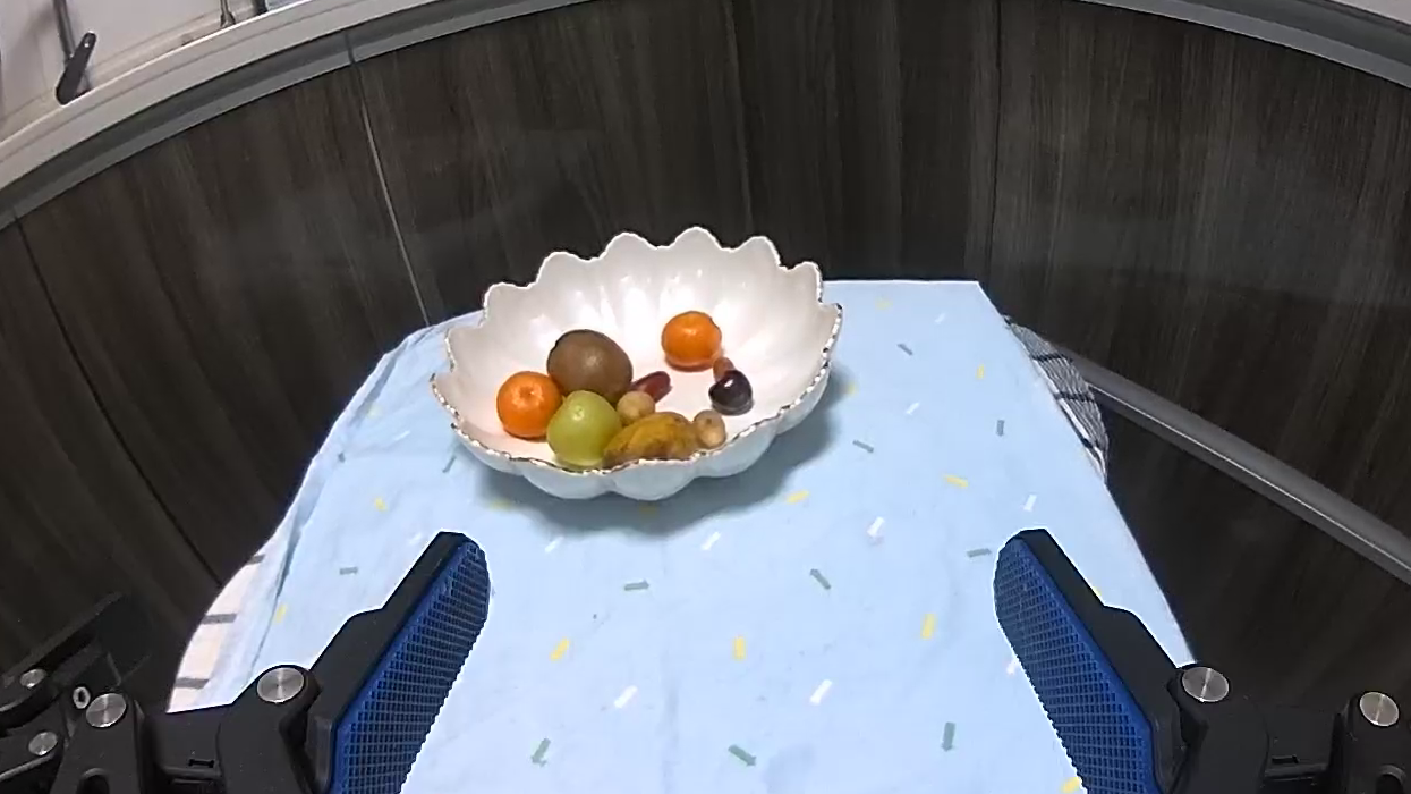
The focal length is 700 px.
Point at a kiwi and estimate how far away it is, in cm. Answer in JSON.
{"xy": [581, 362], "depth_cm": 47.3}
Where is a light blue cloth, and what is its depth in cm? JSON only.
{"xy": [808, 623], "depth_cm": 34.1}
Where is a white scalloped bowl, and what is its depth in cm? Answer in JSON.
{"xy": [771, 311], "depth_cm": 53.7}
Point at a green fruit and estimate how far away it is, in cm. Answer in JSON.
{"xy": [581, 429], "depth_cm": 42.4}
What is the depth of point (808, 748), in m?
0.279
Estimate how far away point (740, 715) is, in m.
0.298
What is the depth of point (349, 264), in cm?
63.5
